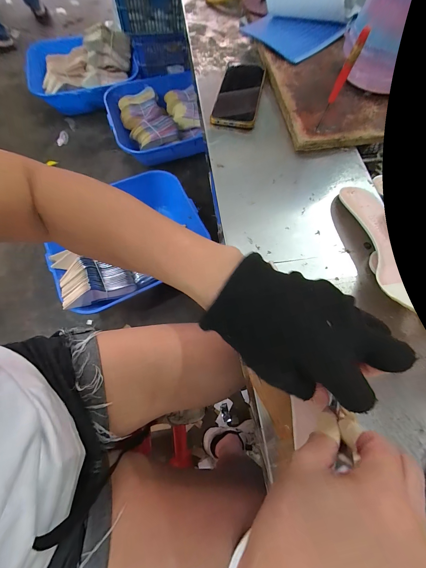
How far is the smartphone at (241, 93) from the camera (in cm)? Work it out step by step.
Opposite edges: (246, 64), (231, 127)
True size across the view ≈ 11.2 cm
Apparent size = √((246 − 231)² + (127 − 64)²) = 65 px
Focal length ≈ 240 px
Depth = focal length × true size / apparent size = 240 × 11.2 / 65 = 41.4 cm
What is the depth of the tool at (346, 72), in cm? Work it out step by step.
Opposite edges: (368, 25), (316, 128)
True size across the view ≈ 15.1 cm
Apparent size = √((368 − 316)² + (128 − 25)²) = 115 px
Depth = focal length × true size / apparent size = 240 × 15.1 / 115 = 31.5 cm
